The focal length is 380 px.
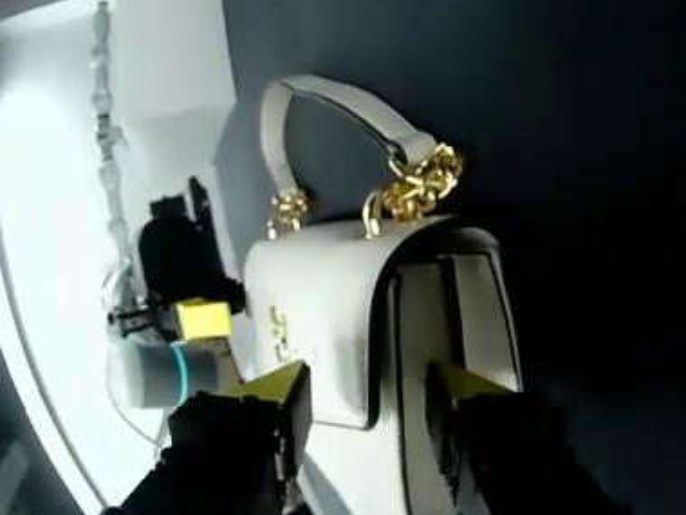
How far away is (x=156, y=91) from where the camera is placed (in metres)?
0.369

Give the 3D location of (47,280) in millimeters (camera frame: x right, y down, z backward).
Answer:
(-1975, 215, -1997)

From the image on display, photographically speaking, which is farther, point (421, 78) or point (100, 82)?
point (100, 82)

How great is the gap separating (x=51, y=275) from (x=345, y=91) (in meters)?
2.698

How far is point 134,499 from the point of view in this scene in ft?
0.182

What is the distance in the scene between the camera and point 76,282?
2.094 metres

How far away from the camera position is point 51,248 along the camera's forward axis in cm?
202.4

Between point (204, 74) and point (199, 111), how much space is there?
0.143 ft

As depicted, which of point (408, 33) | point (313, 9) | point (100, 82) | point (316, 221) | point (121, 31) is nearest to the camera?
point (408, 33)

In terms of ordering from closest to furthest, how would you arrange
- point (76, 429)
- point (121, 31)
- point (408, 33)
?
point (408, 33), point (121, 31), point (76, 429)

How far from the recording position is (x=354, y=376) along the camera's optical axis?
11.0 centimetres

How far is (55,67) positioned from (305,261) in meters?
3.313

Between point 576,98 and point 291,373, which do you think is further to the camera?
point 291,373

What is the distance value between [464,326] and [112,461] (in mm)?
3102

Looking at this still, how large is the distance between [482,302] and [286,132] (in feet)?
0.697

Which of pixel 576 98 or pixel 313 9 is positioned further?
pixel 313 9

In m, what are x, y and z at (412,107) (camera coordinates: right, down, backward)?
(0.027, -0.058, -0.140)

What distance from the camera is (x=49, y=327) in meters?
1.983

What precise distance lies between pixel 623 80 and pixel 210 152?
64.7 centimetres

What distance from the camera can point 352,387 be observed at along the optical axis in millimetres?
111

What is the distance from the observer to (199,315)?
0.793 ft

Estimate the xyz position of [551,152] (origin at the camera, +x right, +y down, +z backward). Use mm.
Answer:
(57, -28, -91)

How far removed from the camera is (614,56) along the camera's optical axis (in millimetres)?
64
